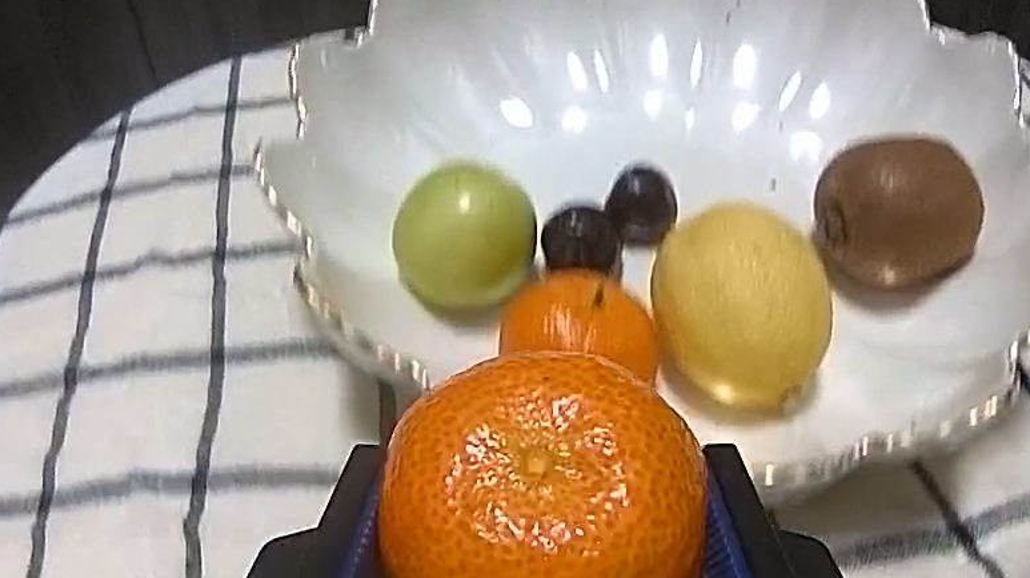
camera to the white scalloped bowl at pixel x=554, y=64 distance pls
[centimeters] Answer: Roughly 36.5 cm from the viewpoint.
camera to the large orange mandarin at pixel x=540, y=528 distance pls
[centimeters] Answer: Roughly 9.0 cm from the viewpoint.
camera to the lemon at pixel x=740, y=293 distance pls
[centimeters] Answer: Roughly 22.9 cm from the viewpoint.
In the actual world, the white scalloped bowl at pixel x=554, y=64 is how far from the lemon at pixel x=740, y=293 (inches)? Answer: Around 6.9 in, point to point.
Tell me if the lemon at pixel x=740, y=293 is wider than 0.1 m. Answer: no
